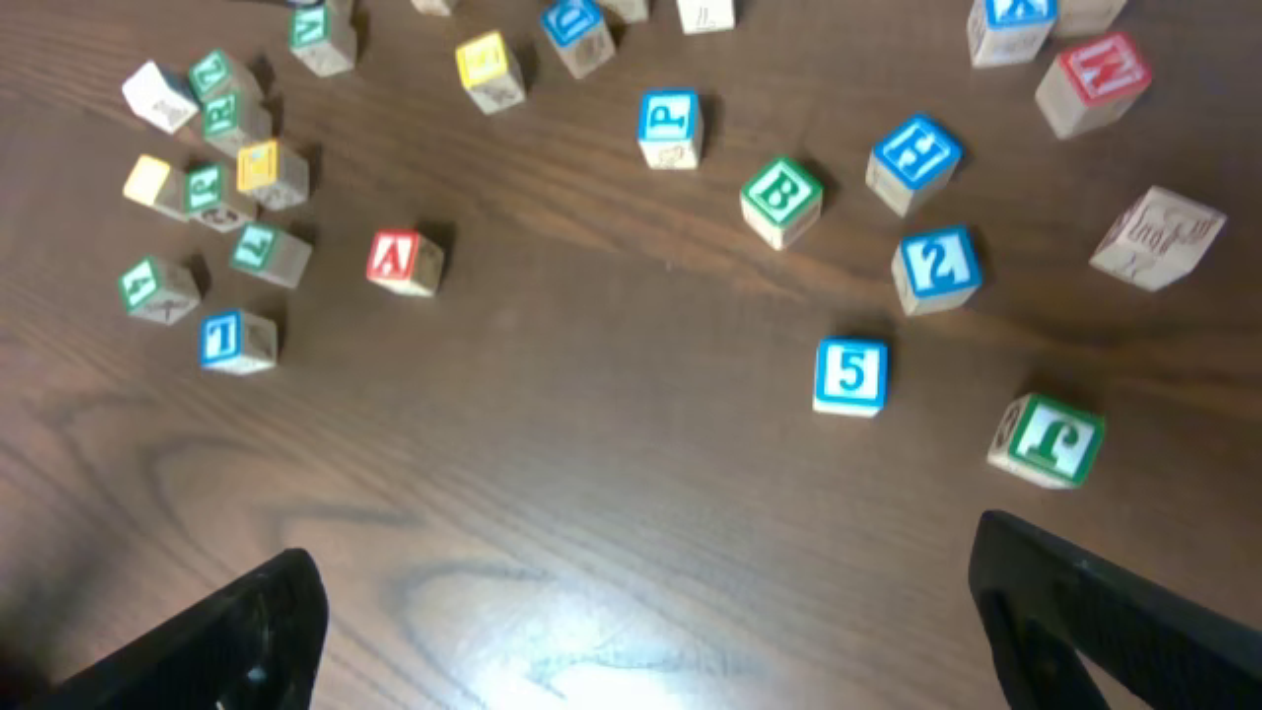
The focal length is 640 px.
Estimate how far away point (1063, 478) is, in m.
0.260
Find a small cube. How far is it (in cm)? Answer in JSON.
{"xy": [1097, 79], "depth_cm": 29.0}
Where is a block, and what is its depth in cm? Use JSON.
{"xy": [1158, 239], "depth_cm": 26.9}
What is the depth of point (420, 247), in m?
0.366
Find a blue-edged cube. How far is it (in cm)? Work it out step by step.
Location: (852, 361)
Opposite edges: (848, 415), (854, 339)
Apparent span = √((854 − 848)² + (415 − 339)²) = 76 px
True span ≈ 3.5 cm
Depth = focal length × true span ÷ apparent span = 640 × 3.5 ÷ 76 = 29.5 cm
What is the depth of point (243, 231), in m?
0.439
